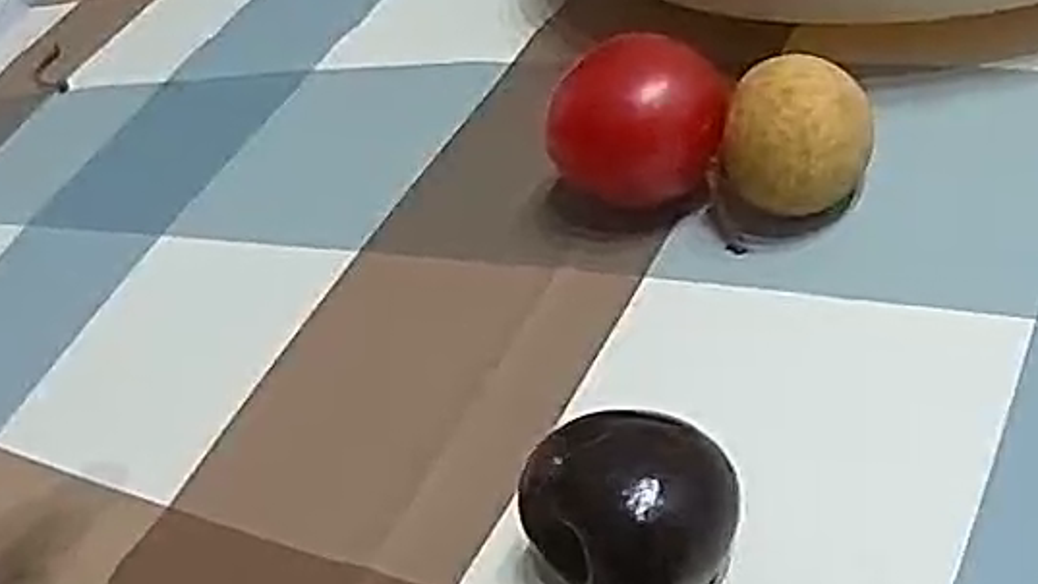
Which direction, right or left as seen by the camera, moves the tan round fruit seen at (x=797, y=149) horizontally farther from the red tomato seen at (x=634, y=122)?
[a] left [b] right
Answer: b
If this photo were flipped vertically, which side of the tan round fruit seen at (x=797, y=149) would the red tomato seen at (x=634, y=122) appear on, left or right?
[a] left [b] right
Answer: a
